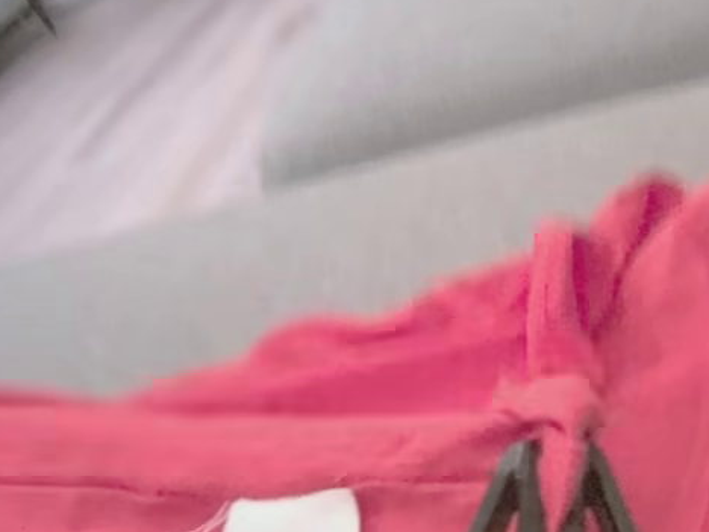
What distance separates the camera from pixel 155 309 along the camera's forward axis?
1.287 feet

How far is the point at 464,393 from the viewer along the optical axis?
22.4 cm

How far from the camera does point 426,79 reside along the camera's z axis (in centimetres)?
58.6

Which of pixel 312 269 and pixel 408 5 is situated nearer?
pixel 312 269

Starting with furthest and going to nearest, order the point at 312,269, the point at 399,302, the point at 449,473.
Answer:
the point at 312,269 > the point at 399,302 > the point at 449,473

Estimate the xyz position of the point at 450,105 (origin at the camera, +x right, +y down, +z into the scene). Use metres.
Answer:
(0.070, -0.116, 0.569)

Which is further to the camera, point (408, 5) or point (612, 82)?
point (408, 5)

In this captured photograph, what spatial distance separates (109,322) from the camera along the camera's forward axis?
40.2 cm

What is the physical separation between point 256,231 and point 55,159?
1707 mm

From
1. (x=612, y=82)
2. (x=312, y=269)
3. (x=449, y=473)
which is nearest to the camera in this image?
(x=449, y=473)

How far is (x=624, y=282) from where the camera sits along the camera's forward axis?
9.15 inches

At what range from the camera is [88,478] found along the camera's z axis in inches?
5.75

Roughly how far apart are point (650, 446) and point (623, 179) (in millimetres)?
161

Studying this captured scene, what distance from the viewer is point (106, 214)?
1609mm

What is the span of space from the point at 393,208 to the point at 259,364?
0.456 ft

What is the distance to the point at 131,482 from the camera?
142 mm

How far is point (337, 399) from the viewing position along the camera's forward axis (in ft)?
0.783

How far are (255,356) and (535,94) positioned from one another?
347 millimetres

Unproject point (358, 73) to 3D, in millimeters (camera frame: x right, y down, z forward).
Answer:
(6, -146, 627)

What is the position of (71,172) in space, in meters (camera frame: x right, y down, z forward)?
(-0.604, -0.192, 1.890)

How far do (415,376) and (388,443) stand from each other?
111mm

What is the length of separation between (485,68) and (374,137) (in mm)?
96

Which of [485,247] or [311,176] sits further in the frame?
[311,176]
